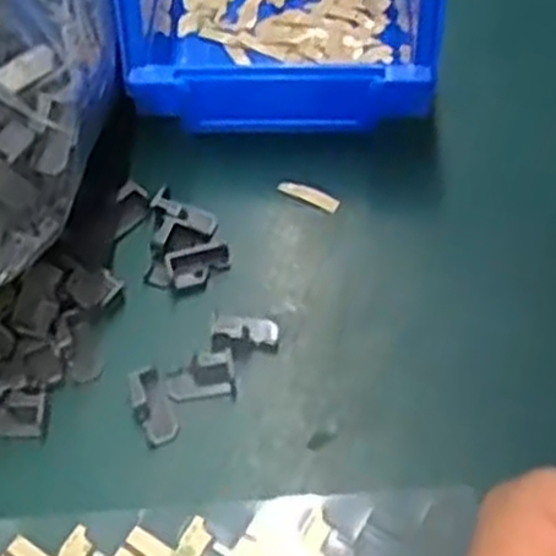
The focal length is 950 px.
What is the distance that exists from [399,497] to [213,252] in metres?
0.095

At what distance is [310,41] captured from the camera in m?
0.359

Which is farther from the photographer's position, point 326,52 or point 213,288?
point 326,52

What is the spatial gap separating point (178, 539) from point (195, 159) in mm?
128

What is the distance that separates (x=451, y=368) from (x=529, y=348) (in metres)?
0.026

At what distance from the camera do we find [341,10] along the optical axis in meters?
0.367

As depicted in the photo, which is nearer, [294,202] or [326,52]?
[294,202]

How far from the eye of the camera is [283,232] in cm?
32.1

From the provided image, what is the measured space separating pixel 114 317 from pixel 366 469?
0.302ft

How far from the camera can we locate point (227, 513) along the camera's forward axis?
0.896ft

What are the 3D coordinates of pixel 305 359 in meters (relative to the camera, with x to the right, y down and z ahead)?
(0.008, 0.025, 0.298)

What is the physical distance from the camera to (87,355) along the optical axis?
0.299 metres

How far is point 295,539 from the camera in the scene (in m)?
0.269

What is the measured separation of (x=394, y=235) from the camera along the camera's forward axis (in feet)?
1.063

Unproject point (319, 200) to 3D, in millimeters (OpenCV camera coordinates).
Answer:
(14, -27, 325)

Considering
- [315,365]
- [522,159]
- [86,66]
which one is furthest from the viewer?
[522,159]

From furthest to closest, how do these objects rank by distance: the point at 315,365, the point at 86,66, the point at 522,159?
the point at 522,159 > the point at 315,365 > the point at 86,66

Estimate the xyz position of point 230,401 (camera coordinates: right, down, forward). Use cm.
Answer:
(-1.4, 3.7, 29.1)

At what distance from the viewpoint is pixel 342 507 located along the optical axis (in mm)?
272

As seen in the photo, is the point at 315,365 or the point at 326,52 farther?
the point at 326,52

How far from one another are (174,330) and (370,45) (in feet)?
0.448

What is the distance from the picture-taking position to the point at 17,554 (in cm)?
26.8

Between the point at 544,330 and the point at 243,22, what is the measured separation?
0.161 meters
